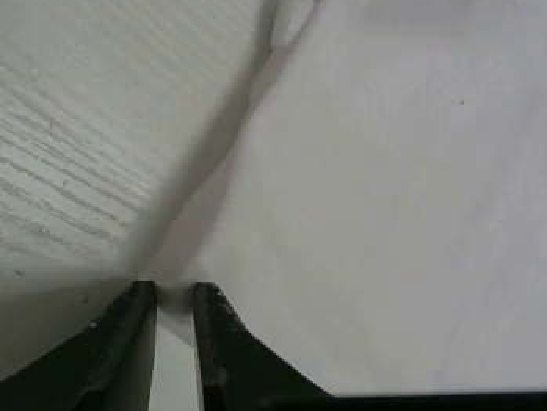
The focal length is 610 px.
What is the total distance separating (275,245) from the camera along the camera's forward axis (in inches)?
7.30

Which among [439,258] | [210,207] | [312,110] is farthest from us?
[439,258]

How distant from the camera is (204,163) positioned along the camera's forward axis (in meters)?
0.162

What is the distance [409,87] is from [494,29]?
6.6 cm

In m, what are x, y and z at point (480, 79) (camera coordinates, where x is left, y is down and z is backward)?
(-0.083, -0.051, -0.263)

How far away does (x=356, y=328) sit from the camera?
22.0 cm

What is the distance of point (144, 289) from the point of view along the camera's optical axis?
0.136 metres

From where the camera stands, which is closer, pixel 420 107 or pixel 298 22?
pixel 298 22

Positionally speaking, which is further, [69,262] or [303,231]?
[303,231]

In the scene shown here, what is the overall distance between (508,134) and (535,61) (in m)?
0.039

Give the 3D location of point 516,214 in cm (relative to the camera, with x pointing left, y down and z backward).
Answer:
(-11.3, 0.4, -30.3)

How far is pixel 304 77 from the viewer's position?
0.187 metres

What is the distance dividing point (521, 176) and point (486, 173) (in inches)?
1.35

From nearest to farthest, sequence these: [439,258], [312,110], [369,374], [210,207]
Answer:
[210,207] → [312,110] → [369,374] → [439,258]

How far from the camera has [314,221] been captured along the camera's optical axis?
0.197 metres

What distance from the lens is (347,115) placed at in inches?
8.00

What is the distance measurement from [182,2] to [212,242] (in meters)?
0.063

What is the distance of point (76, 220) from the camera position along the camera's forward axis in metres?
0.136

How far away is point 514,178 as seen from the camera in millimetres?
297

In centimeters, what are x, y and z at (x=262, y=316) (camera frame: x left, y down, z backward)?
(0.4, 3.3, -18.5)

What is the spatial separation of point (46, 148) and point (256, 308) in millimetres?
82

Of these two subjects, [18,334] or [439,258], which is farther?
[439,258]
